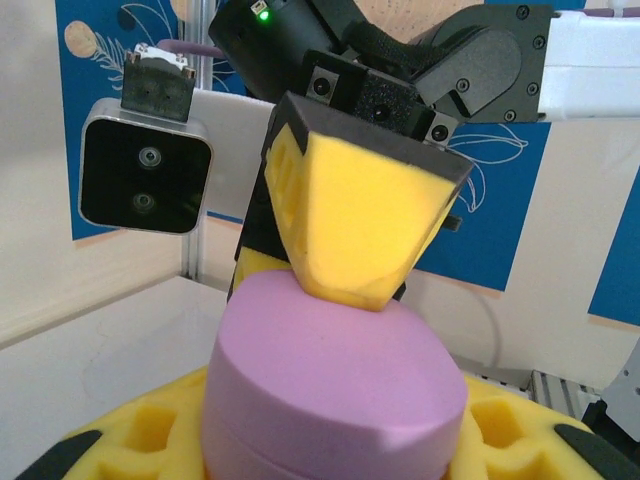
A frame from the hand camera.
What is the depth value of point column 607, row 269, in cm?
59.8 centimeters
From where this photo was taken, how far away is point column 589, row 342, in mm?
631 millimeters
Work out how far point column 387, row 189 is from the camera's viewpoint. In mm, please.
79 millimeters
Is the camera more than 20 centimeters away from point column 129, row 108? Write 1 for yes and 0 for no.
0
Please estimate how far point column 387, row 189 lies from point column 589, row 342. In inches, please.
28.3 inches
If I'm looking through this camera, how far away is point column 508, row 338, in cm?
68.1 centimeters
